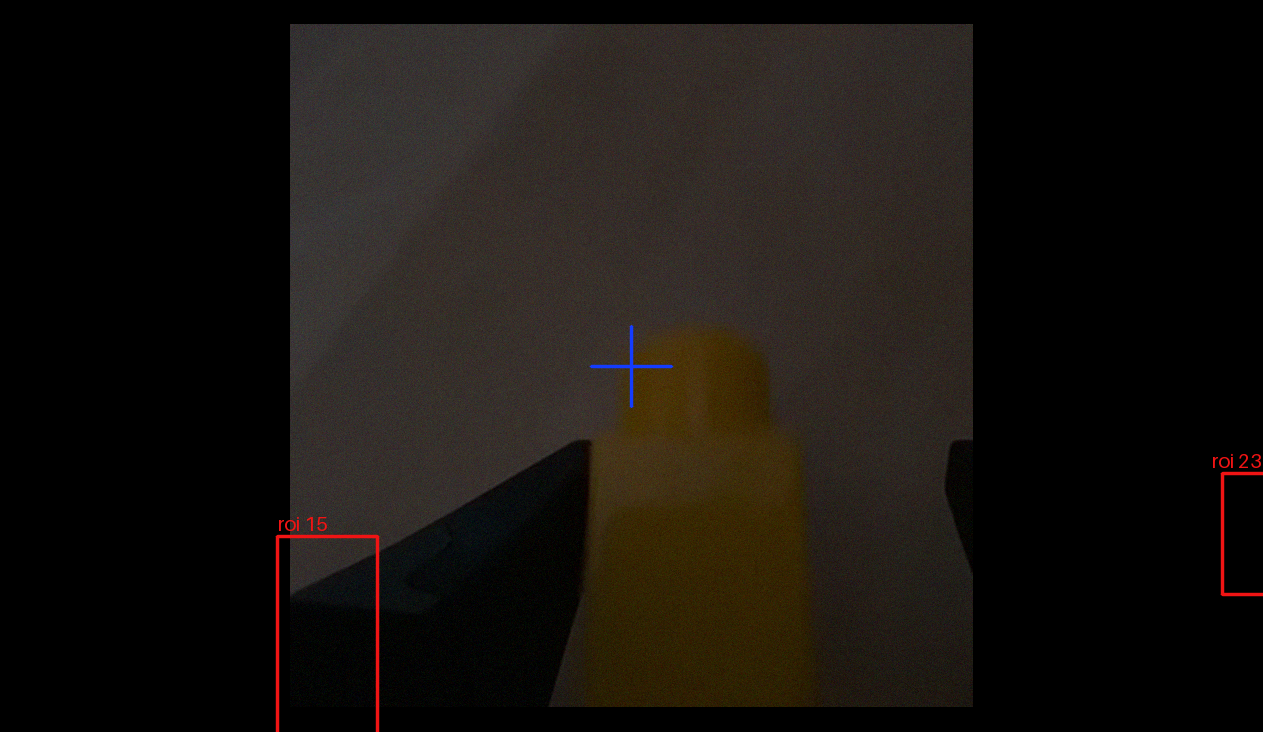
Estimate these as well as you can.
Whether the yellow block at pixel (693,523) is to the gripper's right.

no

